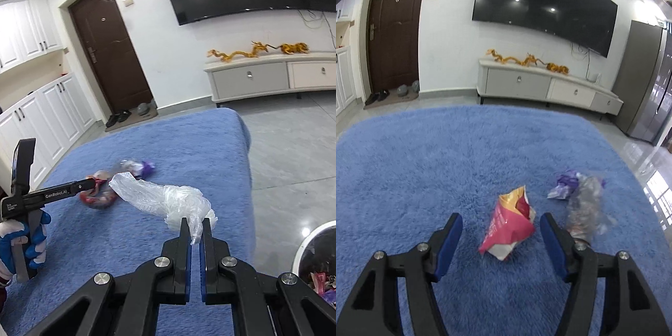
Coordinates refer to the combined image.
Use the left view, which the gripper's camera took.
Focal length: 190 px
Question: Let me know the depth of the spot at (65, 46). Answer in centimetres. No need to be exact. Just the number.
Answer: 200

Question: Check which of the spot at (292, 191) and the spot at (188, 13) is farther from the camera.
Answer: spot at (188, 13)

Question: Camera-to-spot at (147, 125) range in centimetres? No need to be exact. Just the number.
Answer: 51

